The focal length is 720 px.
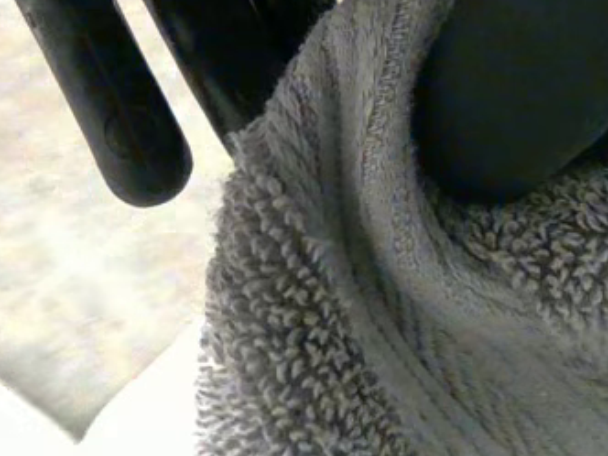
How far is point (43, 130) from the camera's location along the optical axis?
2.236 feet

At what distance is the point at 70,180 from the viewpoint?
2.299 ft

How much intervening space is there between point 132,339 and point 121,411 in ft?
0.233

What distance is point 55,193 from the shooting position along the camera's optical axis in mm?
702

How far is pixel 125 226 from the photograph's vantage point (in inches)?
28.55

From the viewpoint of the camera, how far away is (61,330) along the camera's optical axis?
0.744 m

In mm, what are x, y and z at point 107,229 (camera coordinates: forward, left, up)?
(722, 192, -1)

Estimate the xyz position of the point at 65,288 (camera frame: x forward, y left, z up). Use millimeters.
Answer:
(732, 235, -59)

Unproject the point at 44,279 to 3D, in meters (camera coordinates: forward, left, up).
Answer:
(0.725, 0.252, -0.049)

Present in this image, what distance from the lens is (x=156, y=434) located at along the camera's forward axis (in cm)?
64.3

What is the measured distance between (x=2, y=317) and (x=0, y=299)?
1.9 cm

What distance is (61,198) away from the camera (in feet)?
2.310

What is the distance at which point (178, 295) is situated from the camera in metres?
0.758

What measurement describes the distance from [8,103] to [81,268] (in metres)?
0.173

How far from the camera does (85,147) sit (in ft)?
2.277
